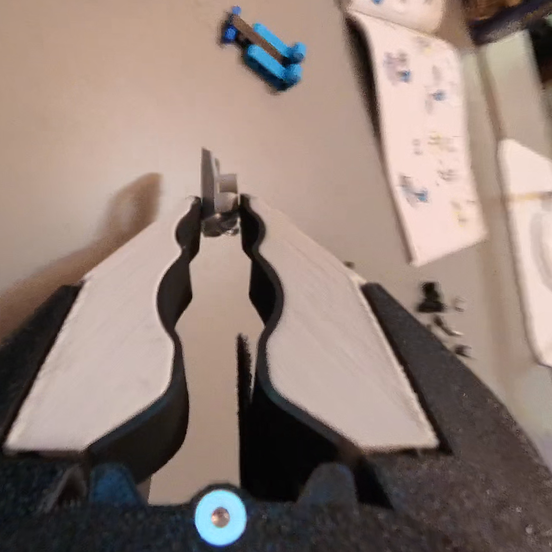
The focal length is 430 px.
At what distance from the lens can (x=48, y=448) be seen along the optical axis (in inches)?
2.42

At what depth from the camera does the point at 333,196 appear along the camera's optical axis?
0.259m

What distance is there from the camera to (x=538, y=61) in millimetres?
2120

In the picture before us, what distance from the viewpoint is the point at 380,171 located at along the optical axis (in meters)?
0.298

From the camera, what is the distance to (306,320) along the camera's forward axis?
8.8 cm

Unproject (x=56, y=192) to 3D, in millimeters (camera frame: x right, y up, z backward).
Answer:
(-82, 32, -146)

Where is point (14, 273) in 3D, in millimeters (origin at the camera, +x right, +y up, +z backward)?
(-89, 2, -134)

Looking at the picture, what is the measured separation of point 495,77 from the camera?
475 mm

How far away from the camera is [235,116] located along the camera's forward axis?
21.2cm

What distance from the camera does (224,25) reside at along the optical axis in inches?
8.40

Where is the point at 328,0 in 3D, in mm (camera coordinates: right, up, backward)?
(34, 190, -283)

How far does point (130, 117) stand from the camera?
170mm
